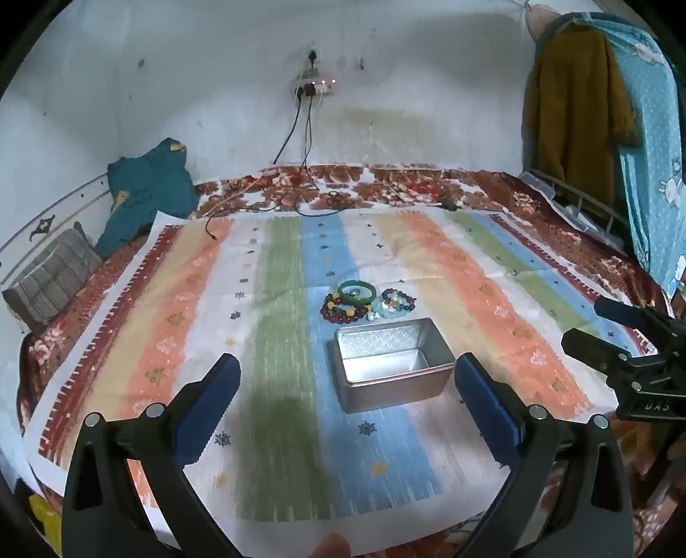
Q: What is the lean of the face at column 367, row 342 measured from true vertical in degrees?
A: 7 deg.
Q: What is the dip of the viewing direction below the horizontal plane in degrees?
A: 35 deg.
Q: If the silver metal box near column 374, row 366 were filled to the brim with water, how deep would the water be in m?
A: 0.063m.
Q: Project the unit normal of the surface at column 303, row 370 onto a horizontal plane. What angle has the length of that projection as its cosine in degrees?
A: 90 deg.
